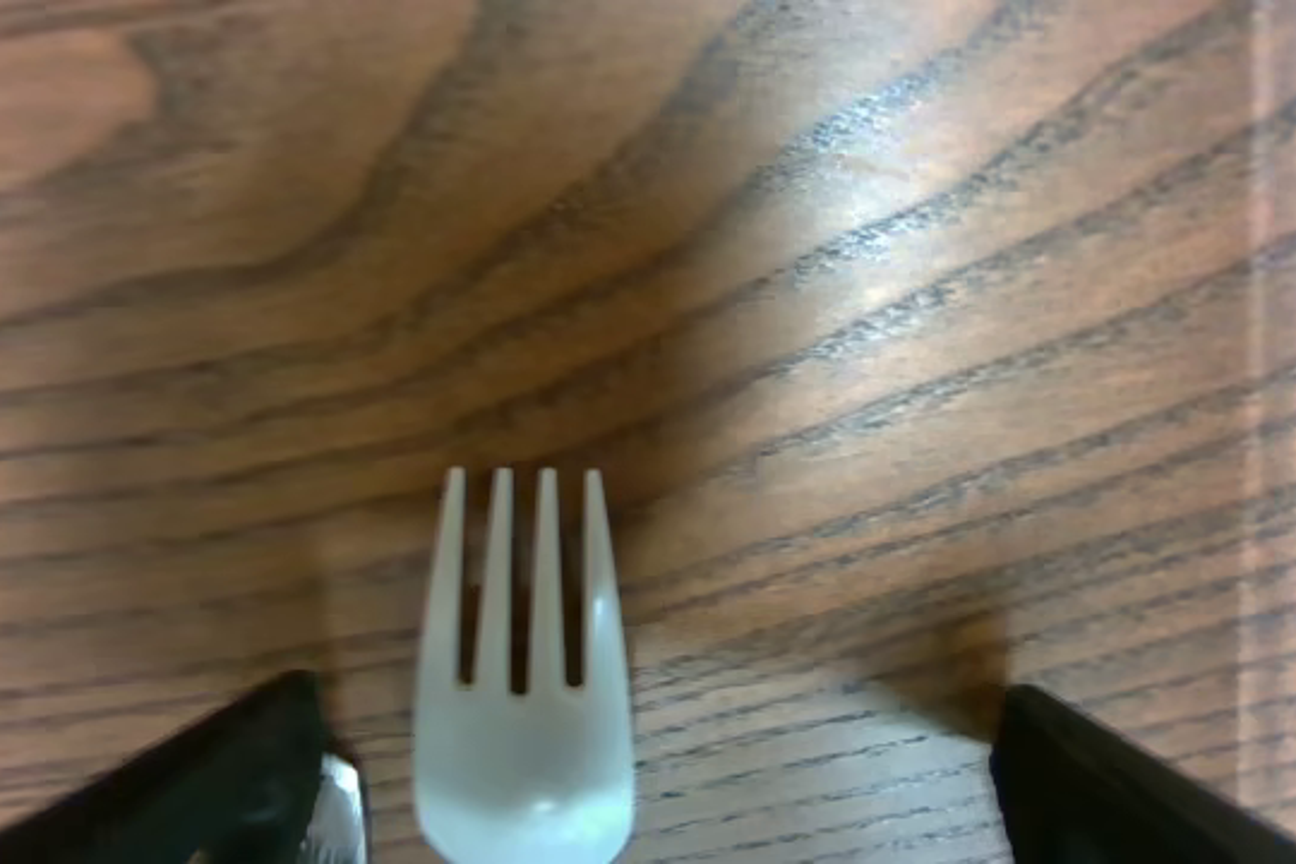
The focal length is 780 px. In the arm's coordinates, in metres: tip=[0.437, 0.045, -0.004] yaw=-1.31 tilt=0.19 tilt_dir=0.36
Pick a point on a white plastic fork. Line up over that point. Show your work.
White plastic fork: at (524, 754)
Spot straight below the gripper: (655, 696)
Offset right in the image ≈ -0.015 m
Offset up in the image ≈ -0.002 m
Image right, in the arm's axes = (cos(yaw), sin(yaw)) = (cos(-1.31), sin(-1.31)) = (0.258, -0.966)
Image up, in the arm's axes = (-sin(yaw), cos(yaw)) = (0.966, 0.258)
Move = offset right · image right + offset up · image up = -0.015 · (0.258, -0.966) + (-0.002) · (0.966, 0.258) = (-0.006, 0.014) m
New position = tip + move = (0.437, 0.045) + (-0.006, 0.014) = (0.431, 0.059) m
Length of the move = √((-0.006)² + 0.014²) = 0.015 m
Lined up before the move (within 0.02 m)? 0.015 < 0.02, so yes
